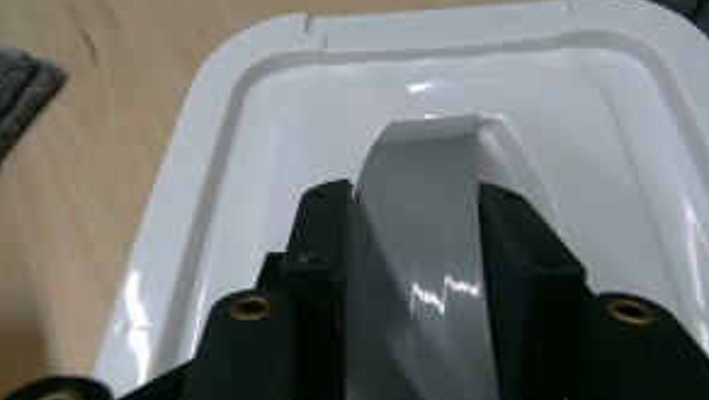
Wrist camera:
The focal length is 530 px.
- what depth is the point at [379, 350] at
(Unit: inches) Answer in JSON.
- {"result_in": 3.1}
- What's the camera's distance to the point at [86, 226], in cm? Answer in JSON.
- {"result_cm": 31.9}
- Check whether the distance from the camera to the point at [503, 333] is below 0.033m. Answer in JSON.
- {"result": false}
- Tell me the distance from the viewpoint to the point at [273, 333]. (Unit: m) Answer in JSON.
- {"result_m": 0.064}
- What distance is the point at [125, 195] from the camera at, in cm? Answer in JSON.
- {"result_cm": 33.0}
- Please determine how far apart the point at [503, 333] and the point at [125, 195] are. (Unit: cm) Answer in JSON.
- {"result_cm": 30.1}
